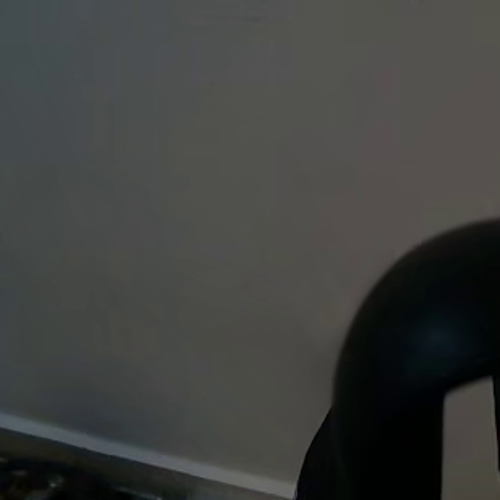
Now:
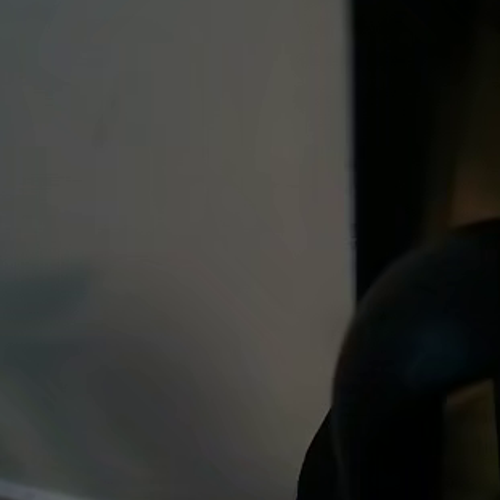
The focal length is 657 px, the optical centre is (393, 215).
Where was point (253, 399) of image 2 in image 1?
out of view
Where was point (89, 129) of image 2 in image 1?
out of view
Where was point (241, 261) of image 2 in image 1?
out of view
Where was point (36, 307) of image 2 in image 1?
hidden
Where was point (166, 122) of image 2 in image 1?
out of view
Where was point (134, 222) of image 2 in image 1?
out of view
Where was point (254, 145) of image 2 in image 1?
out of view
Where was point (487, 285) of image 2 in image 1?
on the gripper
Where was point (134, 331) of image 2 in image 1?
out of view
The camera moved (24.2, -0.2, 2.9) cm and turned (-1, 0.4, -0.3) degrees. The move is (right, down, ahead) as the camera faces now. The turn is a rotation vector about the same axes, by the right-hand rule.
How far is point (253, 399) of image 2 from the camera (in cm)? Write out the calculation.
In image 1: out of view, so can't triangulate
Depth ≈ 38.2 cm
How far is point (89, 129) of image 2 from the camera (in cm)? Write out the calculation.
In image 1: out of view, so can't triangulate
Depth ≈ 26.7 cm
